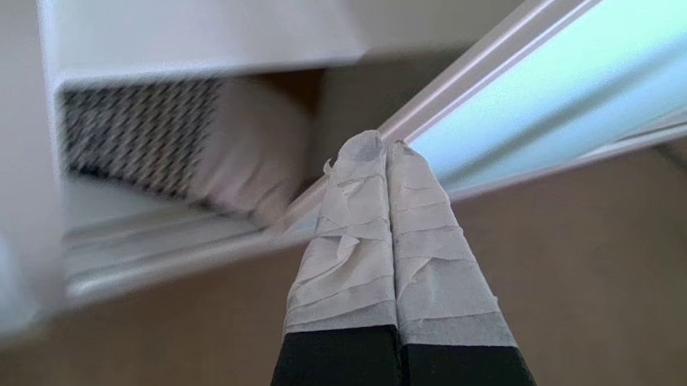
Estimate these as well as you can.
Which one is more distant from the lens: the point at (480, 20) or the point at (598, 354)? The point at (598, 354)
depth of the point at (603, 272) 141.6 centimetres
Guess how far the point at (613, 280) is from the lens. 142.2 centimetres
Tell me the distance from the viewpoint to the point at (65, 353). 80.1 centimetres
